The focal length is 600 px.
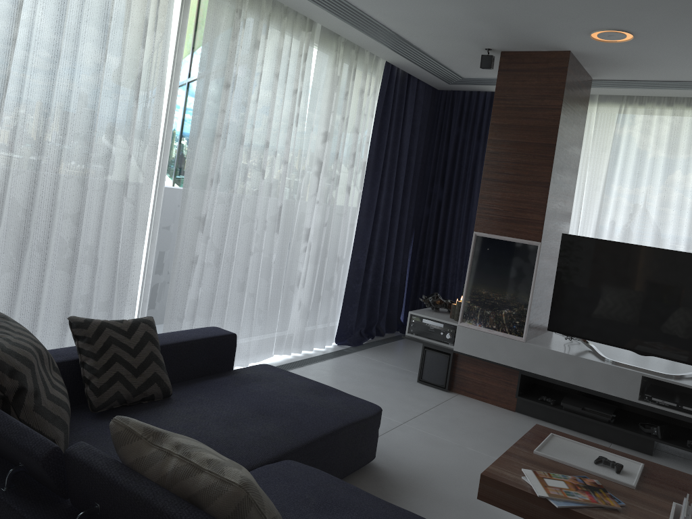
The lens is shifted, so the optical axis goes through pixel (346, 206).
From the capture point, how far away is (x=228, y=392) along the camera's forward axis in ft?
9.31

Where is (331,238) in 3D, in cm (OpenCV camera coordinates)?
(-12, 28, 506)

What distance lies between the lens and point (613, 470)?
8.31 ft

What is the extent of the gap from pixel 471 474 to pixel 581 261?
1.77m

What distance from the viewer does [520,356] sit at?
13.6ft

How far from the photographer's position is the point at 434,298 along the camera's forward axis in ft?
15.8

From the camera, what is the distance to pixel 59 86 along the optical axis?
295 cm

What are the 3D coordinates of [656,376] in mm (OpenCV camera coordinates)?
(1919, 1054, 3688)

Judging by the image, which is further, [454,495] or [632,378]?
[632,378]

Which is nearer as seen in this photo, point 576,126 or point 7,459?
point 7,459

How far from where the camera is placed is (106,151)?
3.19 m

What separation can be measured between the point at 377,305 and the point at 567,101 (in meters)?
2.57

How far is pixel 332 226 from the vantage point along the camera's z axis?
4965 millimetres

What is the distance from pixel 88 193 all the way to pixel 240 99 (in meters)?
1.19

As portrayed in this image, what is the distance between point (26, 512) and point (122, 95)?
7.46ft

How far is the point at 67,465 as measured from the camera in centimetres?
150

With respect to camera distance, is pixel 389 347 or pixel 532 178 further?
pixel 389 347

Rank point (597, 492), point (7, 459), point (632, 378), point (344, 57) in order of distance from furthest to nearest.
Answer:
point (344, 57), point (632, 378), point (597, 492), point (7, 459)

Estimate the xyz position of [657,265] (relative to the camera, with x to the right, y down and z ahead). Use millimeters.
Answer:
(2038, 390, 3900)

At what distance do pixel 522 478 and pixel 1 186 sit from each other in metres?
2.59

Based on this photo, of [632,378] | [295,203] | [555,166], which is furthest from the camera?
[295,203]

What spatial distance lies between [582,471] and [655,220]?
3.31 metres

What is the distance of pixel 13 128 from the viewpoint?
9.06 feet
